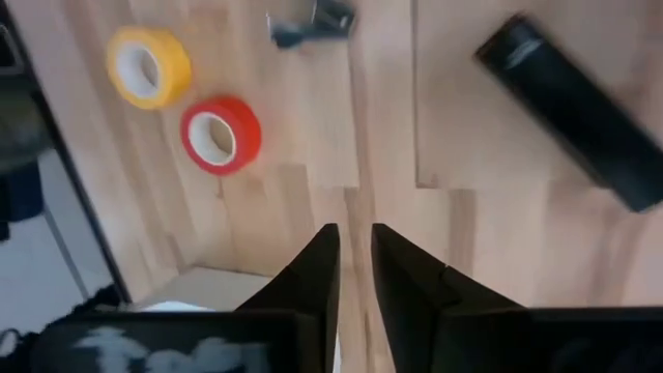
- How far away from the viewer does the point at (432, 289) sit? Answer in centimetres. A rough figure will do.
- 6 centimetres
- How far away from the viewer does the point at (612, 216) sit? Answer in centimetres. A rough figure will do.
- 22 centimetres
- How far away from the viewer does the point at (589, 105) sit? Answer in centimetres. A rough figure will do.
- 16 centimetres
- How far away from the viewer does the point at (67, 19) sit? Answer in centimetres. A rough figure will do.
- 29 centimetres
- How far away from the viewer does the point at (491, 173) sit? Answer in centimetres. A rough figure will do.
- 24 centimetres
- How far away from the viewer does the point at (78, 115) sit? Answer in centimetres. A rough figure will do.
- 33 centimetres
